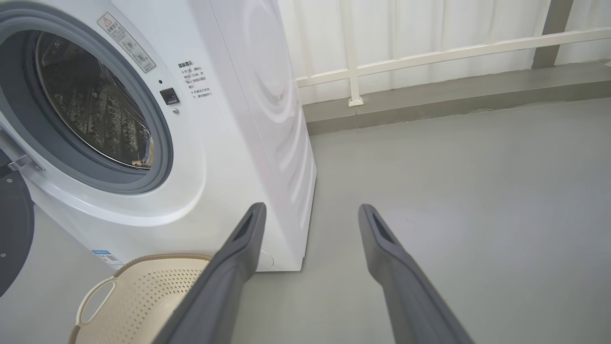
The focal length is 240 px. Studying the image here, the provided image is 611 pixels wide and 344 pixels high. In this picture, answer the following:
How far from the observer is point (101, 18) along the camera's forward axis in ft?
0.908

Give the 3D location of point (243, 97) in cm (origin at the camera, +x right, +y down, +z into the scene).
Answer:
(-9.0, -10.8, 34.9)

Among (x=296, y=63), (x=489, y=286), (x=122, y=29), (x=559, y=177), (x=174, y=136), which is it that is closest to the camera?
(x=122, y=29)

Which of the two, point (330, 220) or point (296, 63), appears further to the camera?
point (296, 63)

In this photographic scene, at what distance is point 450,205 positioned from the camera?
60.6cm

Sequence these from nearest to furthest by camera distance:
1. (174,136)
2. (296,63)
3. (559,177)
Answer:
(174,136) → (559,177) → (296,63)

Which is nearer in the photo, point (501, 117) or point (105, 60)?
point (105, 60)

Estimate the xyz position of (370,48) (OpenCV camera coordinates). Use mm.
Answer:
(285, -532, 1012)

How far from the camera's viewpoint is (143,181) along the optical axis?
442mm

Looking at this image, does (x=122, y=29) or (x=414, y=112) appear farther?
(x=414, y=112)

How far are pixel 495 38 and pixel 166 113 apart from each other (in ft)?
3.950

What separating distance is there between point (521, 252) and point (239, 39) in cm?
66.4

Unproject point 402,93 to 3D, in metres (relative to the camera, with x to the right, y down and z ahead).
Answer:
(0.461, -0.362, 1.105)

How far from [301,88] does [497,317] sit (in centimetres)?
107.5

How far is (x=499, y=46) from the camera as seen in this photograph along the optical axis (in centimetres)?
88.7

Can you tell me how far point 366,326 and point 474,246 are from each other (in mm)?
292

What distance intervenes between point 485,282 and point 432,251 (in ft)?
0.355

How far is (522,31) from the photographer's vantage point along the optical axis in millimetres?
872

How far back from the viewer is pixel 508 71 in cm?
102.7

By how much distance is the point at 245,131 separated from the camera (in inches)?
13.49

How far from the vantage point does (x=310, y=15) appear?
3.167 ft

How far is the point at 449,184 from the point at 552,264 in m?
0.283

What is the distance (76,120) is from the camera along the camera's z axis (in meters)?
0.495
